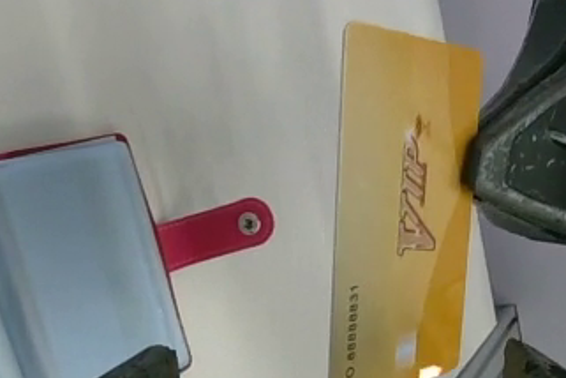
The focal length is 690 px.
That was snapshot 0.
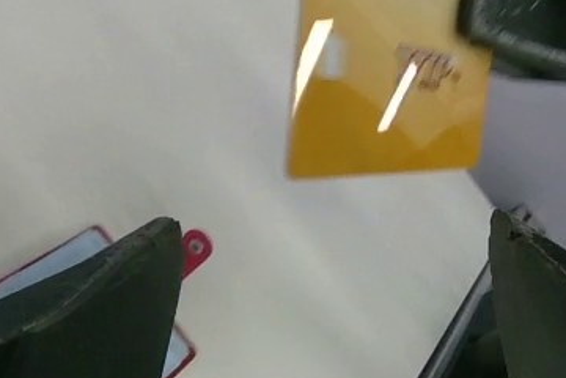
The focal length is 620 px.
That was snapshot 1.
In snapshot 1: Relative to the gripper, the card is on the right.
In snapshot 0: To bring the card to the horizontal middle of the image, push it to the left.
